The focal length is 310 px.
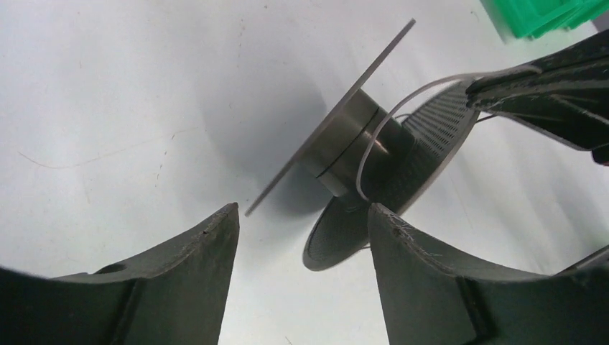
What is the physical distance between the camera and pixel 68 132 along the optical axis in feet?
1.019

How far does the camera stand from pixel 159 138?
329 mm

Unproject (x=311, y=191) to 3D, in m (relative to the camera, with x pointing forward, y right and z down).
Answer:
(0.350, 0.005, 0.021)

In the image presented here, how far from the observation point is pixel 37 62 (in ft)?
1.061

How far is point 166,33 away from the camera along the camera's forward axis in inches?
14.43

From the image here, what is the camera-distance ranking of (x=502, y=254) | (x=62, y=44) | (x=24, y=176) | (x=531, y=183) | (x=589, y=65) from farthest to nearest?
1. (x=531, y=183)
2. (x=502, y=254)
3. (x=62, y=44)
4. (x=24, y=176)
5. (x=589, y=65)

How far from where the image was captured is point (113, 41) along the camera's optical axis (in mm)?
349

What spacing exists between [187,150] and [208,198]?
58mm

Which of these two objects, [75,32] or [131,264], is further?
[75,32]

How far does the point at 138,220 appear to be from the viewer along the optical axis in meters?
0.302

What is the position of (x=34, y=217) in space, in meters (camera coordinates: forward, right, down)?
(0.283, -0.253, 0.041)

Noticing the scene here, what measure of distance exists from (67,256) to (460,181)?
0.441 metres

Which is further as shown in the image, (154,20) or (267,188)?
(154,20)

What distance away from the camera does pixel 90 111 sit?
321mm

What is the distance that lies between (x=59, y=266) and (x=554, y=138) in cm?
39.8

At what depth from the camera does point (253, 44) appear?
388 millimetres

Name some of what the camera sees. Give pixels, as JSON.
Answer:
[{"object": "cable", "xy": [408, 98]}]

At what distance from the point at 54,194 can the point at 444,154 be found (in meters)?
0.342
